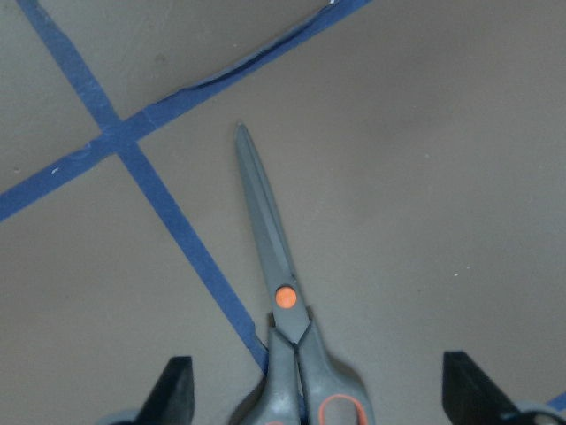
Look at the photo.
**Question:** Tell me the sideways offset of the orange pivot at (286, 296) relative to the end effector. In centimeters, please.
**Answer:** About 1.2cm to the left, I think.

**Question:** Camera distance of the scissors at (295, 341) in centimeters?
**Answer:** Estimated at 19.7cm.

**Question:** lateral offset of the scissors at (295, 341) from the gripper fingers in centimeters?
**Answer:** From here, 0.7cm to the left.

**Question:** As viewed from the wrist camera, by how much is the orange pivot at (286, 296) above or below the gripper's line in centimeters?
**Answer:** Looks like 1.6cm up.

